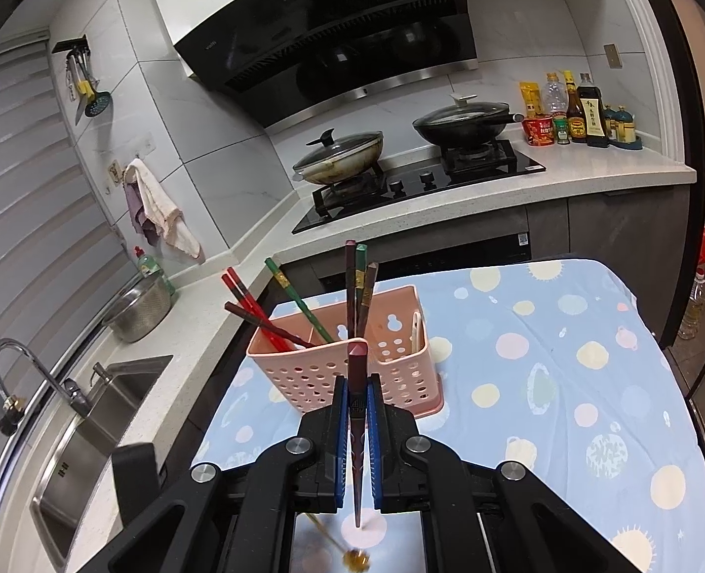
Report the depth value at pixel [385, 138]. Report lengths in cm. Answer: 114.6
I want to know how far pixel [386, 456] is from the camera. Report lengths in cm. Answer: 7.2
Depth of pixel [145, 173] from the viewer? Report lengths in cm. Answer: 72.6
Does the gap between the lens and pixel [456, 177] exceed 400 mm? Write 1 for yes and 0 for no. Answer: 1
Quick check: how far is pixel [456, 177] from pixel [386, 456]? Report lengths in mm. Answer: 863
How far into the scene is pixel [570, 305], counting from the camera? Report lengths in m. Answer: 0.368
